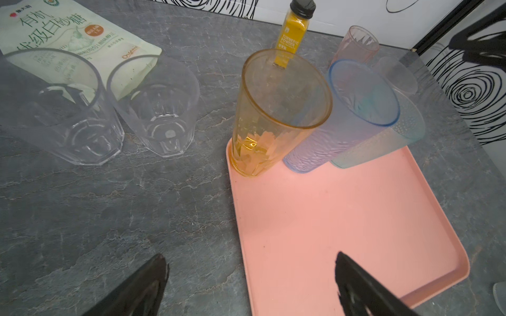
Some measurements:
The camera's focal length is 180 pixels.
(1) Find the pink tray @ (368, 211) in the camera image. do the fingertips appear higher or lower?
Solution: lower
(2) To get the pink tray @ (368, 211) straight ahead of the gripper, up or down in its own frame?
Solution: down
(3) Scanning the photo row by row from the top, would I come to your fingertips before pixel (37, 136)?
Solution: no
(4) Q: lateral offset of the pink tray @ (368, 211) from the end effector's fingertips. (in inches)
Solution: 7.7 to the right
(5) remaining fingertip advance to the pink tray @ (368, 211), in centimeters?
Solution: 16.4
